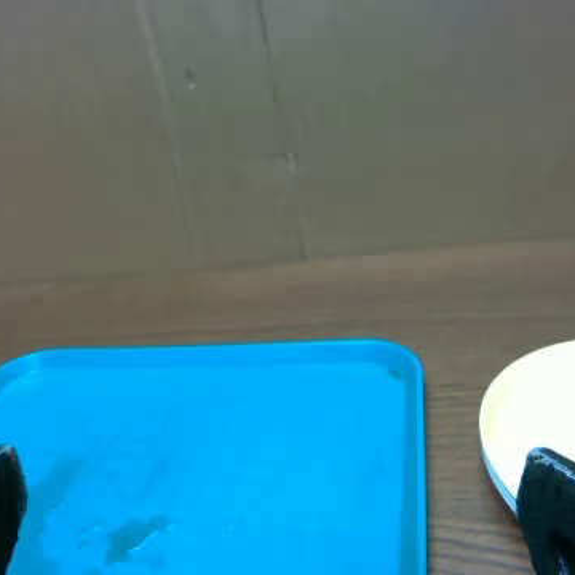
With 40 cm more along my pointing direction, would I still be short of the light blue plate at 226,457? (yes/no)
no

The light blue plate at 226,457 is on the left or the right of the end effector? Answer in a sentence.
For alignment with the light blue plate at 226,457, the direction of travel is left.

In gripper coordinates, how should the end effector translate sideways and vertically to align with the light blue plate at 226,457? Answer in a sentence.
To center the light blue plate at 226,457 on the tool axis, the gripper moves 3.1 cm left and 19.2 cm down.

